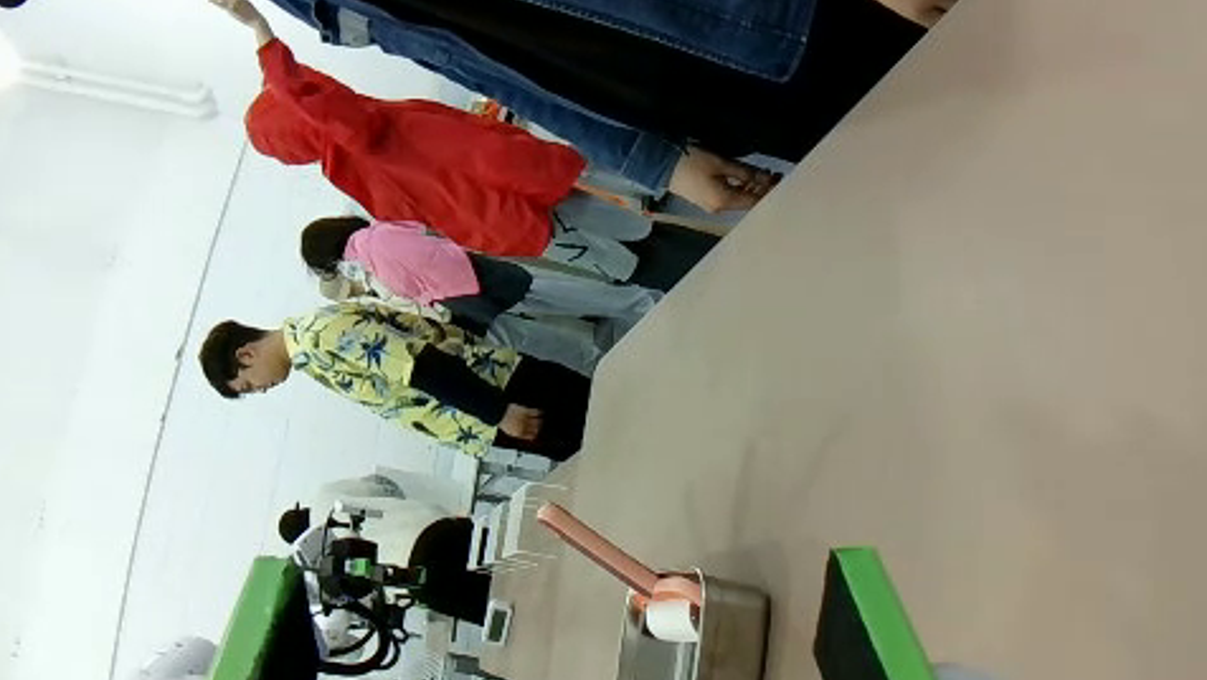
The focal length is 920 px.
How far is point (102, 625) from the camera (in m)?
3.984
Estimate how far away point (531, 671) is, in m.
2.142
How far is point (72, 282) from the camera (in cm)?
424.6
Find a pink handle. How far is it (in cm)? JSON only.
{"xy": [554, 513], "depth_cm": 71.4}
